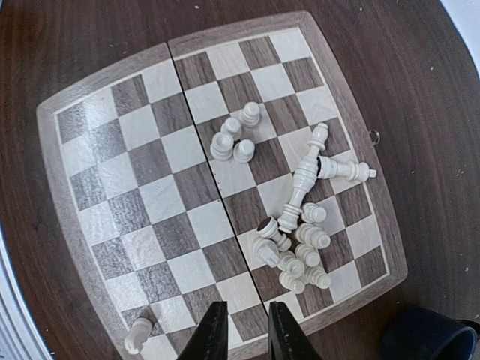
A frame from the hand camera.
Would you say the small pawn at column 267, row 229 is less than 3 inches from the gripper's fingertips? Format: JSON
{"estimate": false}
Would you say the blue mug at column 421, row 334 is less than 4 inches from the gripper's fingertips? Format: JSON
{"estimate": false}
